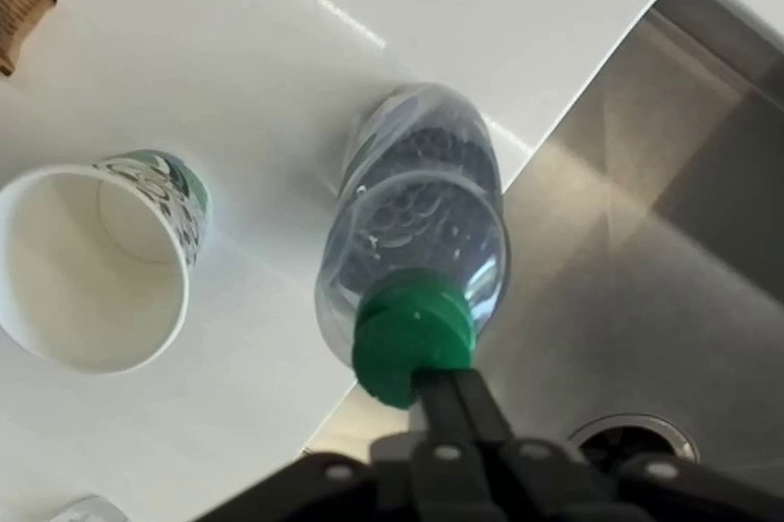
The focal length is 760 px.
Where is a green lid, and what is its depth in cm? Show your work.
Position in the image: (413, 331)
Opposite edges: (354, 370), (465, 299)
Size in the image = sqrt((465 - 354)^2 + (370 - 299)^2) = 132 px
Actual size ≈ 3.3 cm
Depth = focal length * actual size / size in the image = 760 * 3.3 / 132 = 19.0 cm
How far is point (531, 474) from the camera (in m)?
0.12
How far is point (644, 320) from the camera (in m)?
0.59
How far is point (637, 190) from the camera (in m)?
0.55
